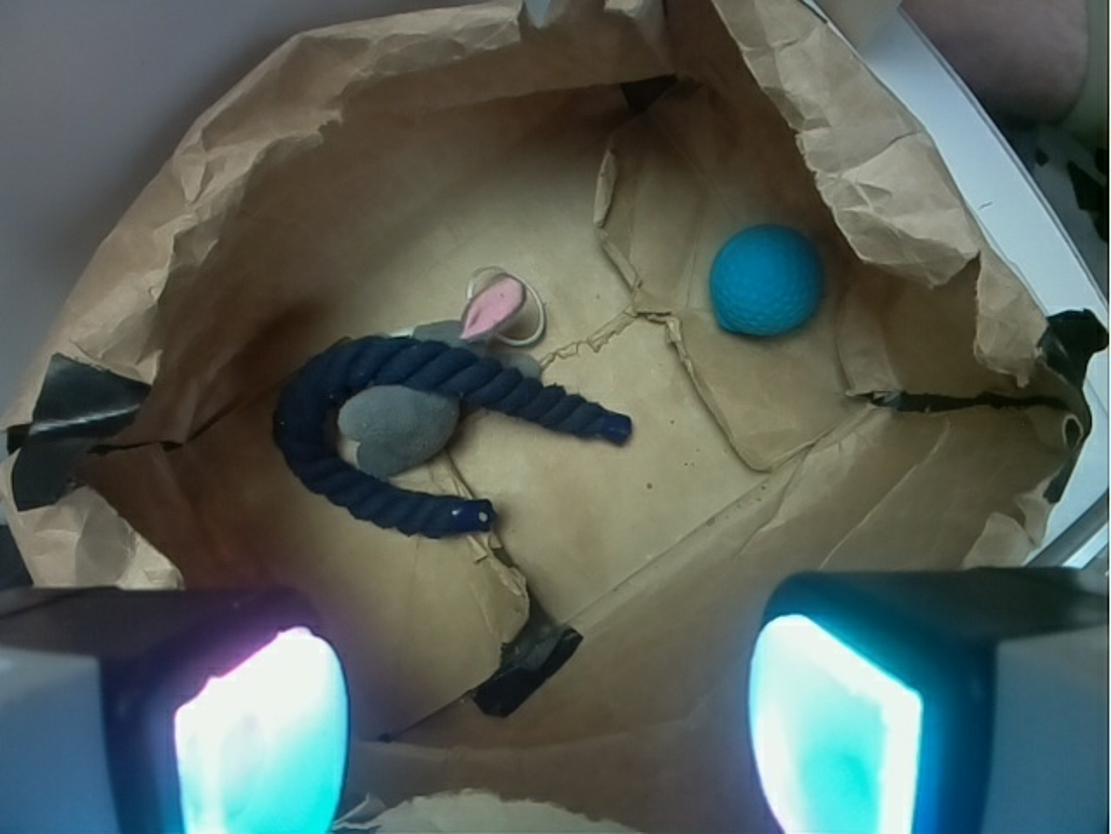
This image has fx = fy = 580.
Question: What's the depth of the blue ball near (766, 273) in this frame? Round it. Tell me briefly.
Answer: Around 0.20 m.

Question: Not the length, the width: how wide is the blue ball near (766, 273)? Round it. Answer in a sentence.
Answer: I'd say 0.04 m.

